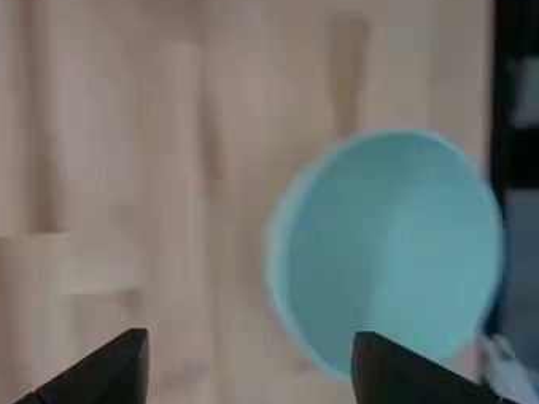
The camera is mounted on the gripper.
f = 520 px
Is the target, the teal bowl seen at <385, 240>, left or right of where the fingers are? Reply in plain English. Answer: With respect to the fingers, the teal bowl seen at <385, 240> is located on the right.
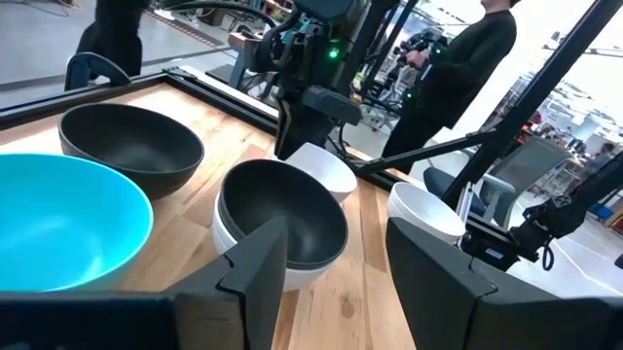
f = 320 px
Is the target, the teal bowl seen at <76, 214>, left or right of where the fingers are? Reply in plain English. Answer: With respect to the fingers, the teal bowl seen at <76, 214> is located on the left.
